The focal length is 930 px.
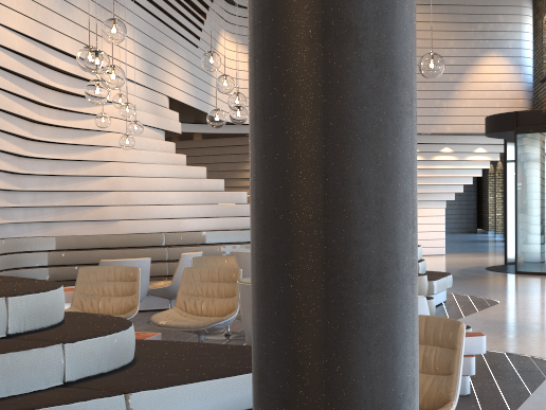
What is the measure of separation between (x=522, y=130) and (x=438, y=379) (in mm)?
12297

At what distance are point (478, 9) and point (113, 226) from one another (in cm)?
1127

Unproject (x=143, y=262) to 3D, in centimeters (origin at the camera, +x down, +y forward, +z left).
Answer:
(55, 903, 125)

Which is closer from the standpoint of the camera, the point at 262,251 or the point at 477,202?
the point at 262,251

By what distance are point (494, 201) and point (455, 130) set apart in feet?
40.5

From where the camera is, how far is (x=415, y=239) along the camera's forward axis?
6.67 ft

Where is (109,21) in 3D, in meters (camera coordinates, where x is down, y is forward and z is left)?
(-1.19, 6.14, 1.06)

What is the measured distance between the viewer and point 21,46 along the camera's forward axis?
8880 millimetres

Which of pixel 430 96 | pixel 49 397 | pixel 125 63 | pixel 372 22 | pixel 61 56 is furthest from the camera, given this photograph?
pixel 430 96

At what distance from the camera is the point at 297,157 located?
1.93 meters

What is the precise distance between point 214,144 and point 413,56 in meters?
19.1

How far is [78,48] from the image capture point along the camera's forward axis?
1032cm

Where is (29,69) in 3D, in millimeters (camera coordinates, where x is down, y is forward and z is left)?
(-1314, 9204, 2367)

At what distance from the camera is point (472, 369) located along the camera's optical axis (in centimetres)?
612

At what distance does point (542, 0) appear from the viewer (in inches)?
802

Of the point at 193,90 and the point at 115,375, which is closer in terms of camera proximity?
the point at 115,375

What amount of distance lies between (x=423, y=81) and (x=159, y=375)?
1647 centimetres

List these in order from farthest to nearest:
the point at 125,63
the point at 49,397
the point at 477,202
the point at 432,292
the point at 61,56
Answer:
the point at 477,202 > the point at 125,63 > the point at 432,292 > the point at 61,56 > the point at 49,397

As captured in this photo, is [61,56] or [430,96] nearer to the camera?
[61,56]

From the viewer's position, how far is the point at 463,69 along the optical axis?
19.8m

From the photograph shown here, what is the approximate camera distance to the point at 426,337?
4219 mm

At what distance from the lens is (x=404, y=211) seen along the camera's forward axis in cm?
198

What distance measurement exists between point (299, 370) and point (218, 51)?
53.5 ft
